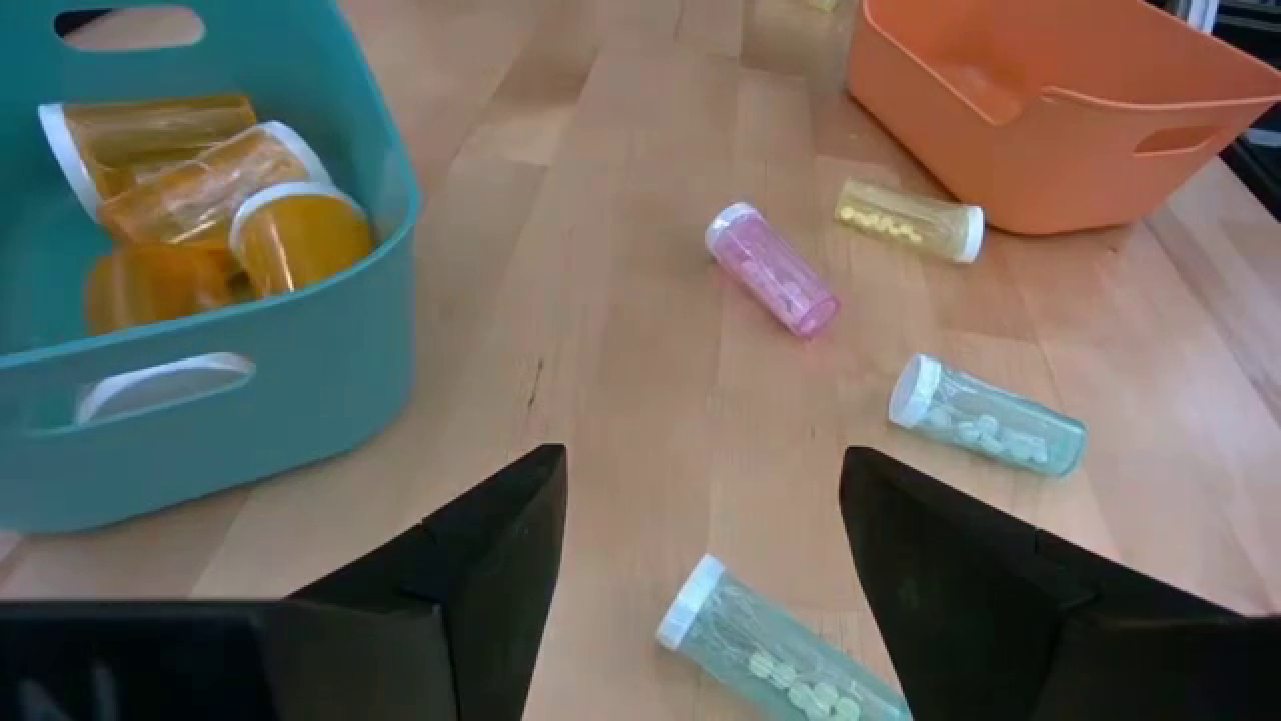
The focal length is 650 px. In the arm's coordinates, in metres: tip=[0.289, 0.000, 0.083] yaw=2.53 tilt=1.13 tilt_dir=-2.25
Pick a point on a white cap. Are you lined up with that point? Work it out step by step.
White cap: at (691, 597)
Where the gripper would land if lowered vertically: (634, 685)
Offset right in the picture: about 0.012 m
Offset up in the picture: about 0.016 m
Picture right, in the arm's axes = (cos(yaw), sin(yaw)) = (cos(2.53), sin(2.53)) = (-0.819, 0.574)
Picture up, in the arm's axes = (-sin(yaw), cos(yaw)) = (-0.574, -0.819)
Move = offset right * picture right + offset up * picture up = 0.012 * (-0.819, 0.574) + 0.016 * (-0.574, -0.819) = (-0.019, -0.006) m
Target = tip + move = (0.289, 0.000) + (-0.019, -0.006) = (0.270, -0.006) m
Distance to move = sqrt((-0.019)^2 + (-0.006)^2) = 0.01992 m
Lined up (within 0.02 m)? 0.01992 < 0.02, so yes
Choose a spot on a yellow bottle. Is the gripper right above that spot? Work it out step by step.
Yellow bottle: at (301, 229)
Where the gripper would land if lowered vertically: (634, 685)
Offset right in the picture: about -0.125 m
Offset up in the picture: about 0.130 m
Picture right, in the arm's axes = (cos(yaw), sin(yaw)) = (cos(2.53), sin(2.53)) = (-0.819, 0.574)
Picture up, in the arm's axes = (-sin(yaw), cos(yaw)) = (-0.574, -0.819)
Move = offset right * picture right + offset up * picture up = -0.125 * (-0.819, 0.574) + 0.130 * (-0.574, -0.819) = (0.028, -0.178) m
Target = tip + move = (0.289, 0.000) + (0.028, -0.178) = (0.317, -0.178) m
Distance to move = sqrt(0.028^2 + (-0.178)^2) = 0.180 m
Lined up (within 0.02 m)? 0.180 >= 0.02, so no
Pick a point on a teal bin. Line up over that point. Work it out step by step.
Teal bin: at (101, 471)
Where the gripper would land if lowered vertically: (634, 685)
Offset right in the picture: about -0.141 m
Offset up in the picture: about 0.032 m
Picture right, in the arm's axes = (cos(yaw), sin(yaw)) = (cos(2.53), sin(2.53)) = (-0.819, 0.574)
Picture up, in the arm's axes = (-sin(yaw), cos(yaw)) = (-0.574, -0.819)
Move = offset right * picture right + offset up * picture up = -0.141 * (-0.819, 0.574) + 0.032 * (-0.574, -0.819) = (0.097, -0.107) m
Target = tip + move = (0.289, 0.000) + (0.097, -0.107) = (0.386, -0.107) m
Distance to move = sqrt(0.097^2 + (-0.107)^2) = 0.144 m
Lined up before moving (within 0.02 m)? 0.144 >= 0.02, so no
